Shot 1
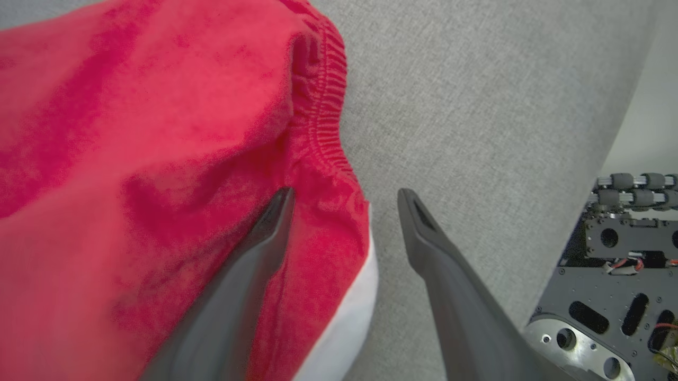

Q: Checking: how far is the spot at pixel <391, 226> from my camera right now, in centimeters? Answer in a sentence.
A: The spot at pixel <391, 226> sits about 12.7 centimeters away.
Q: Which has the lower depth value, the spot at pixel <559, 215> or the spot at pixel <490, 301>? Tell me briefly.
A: The spot at pixel <490, 301>.
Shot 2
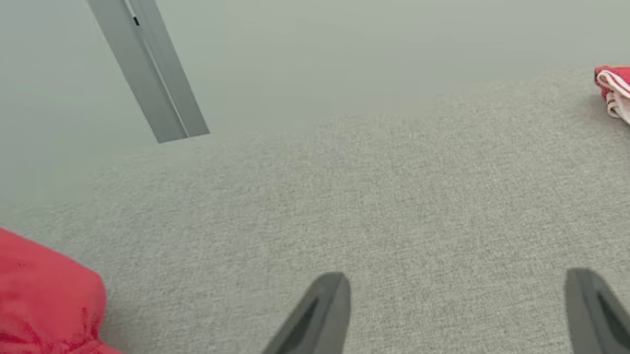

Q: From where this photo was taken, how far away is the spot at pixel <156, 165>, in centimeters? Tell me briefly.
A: Approximately 43.6 centimeters.
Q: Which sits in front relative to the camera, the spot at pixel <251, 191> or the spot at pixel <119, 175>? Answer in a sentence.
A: The closer one is the spot at pixel <251, 191>.
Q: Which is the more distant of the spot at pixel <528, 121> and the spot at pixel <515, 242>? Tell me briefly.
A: the spot at pixel <528, 121>
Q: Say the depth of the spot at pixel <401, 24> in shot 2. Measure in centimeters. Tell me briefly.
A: Looks like 72.6 centimeters.
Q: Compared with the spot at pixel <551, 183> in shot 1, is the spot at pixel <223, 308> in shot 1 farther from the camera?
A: Nope.
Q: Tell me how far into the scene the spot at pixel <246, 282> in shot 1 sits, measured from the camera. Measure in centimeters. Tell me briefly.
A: Close to 6.7 centimeters.
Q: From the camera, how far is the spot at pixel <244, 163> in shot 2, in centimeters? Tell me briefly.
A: Depth: 39.8 centimeters.
